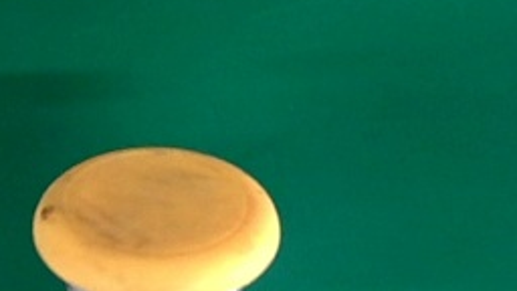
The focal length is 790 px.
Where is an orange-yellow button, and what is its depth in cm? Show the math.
Pixel: (156, 229)
Endpoints: (43, 258), (269, 198)
Size in the image = √((269 − 43)² + (258 − 198)²) = 234 px
Physical size ≈ 3.7 cm
Depth = focal length × physical size / size in the image = 790 × 3.7 / 234 = 12.5 cm
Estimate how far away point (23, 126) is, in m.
0.19
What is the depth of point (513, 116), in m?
0.22
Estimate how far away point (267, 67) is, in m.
0.20
